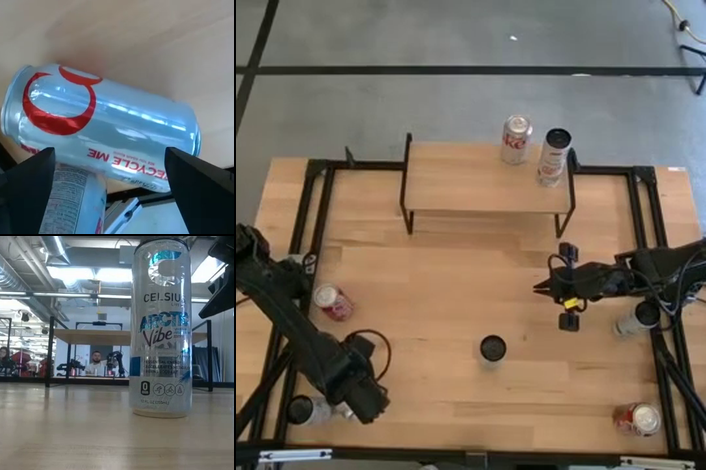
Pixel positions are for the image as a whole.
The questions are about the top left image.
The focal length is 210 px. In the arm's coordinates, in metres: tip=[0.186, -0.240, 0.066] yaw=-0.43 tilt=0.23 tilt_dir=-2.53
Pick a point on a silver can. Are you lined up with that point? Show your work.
Silver can: pixel (99, 131)
Going straight down, the gripper lands at: (109, 129)
Gap right in the image ≈ -0.006 m
Gap up in the image ≈ -0.002 m
Image right, in the arm's axes = (cos(yaw), sin(yaw)) = (cos(-0.43), sin(-0.43)) = (0.909, -0.417)
Image up, in the arm's axes = (-sin(yaw), cos(yaw)) = (0.417, 0.909)
Move = gap right * image right + gap up * image up = -0.006 * (0.909, -0.417) + (-0.002) * (0.417, 0.909) = (-0.006, 0.001) m
Target = tip + move = (0.186, -0.240) + (-0.006, 0.001) = (0.180, -0.239) m
Distance to move = sqrt((-0.006)^2 + 0.001^2) = 0.006 m
Lined up (within 0.02 m)? 0.006 < 0.02, so yes
